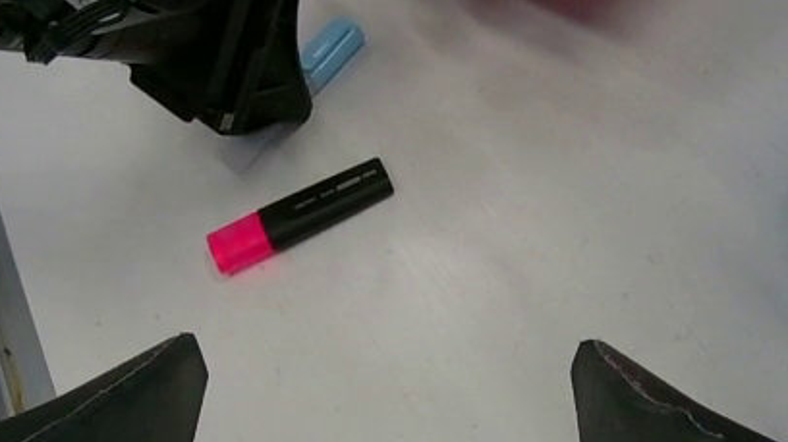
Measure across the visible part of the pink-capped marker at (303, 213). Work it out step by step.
True size ≈ 10.3 cm
Opposite edges: (215, 257), (386, 172)
Size in the image = sqrt((386 - 215)^2 + (257 - 172)^2) = 191 px
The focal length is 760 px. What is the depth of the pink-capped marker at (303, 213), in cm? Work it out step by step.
Distance from the camera = focal length * true size / size in the image = 760 * 10.3 / 191 = 41.0 cm
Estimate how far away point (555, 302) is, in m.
0.362
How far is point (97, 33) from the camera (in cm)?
28.2
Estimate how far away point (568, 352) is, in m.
0.350
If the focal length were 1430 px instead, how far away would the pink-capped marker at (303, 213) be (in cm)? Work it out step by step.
Distance from the camera = focal length * true size / size in the image = 1430 * 10.3 / 191 = 77.1 cm
